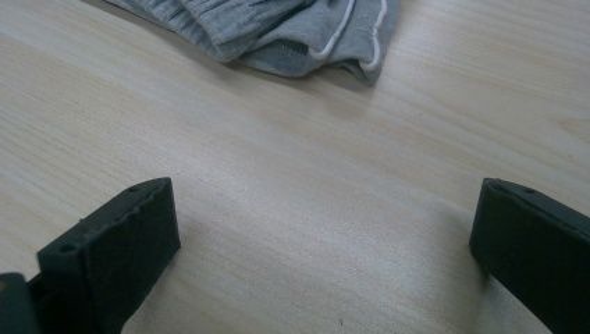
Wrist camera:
Which is further off, pixel (505, 249) or pixel (491, 86)?
Pixel (491, 86) is deeper.
If you measured from the camera, would pixel (105, 81) or pixel (284, 240) be closer?
Pixel (284, 240), I think.
Please determine whether pixel (400, 99) is closer to the camera than pixel (483, 312).
No
If you measured straight from pixel (400, 99) to pixel (355, 228) with a ruler, what would you get?
2.3 inches or so.
